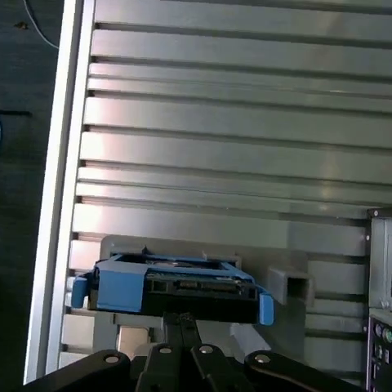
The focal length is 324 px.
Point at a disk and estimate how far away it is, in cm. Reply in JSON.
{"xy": [172, 282], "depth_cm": 19.1}
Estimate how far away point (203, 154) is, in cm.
35.1
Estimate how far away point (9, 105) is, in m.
1.209
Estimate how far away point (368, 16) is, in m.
0.355
